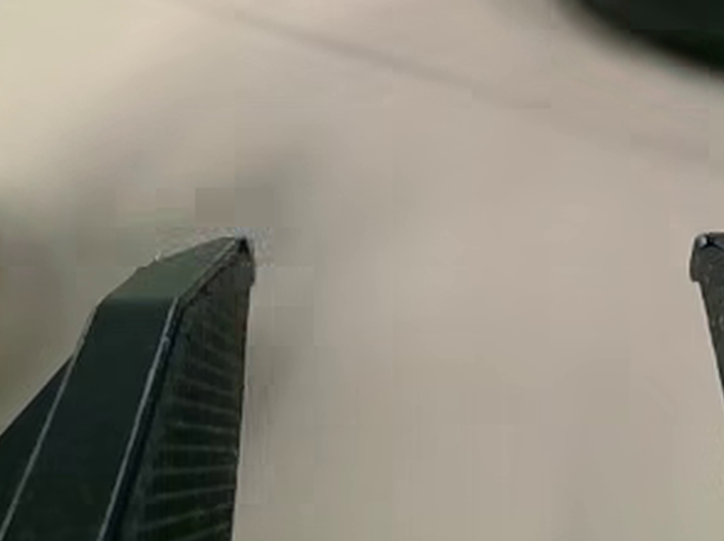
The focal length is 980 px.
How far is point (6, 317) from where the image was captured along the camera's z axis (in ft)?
0.781

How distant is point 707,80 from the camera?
0.371 meters

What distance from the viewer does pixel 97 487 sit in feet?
0.204

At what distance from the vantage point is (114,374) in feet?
0.229

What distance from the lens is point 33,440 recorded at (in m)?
0.066

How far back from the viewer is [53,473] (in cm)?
6.4
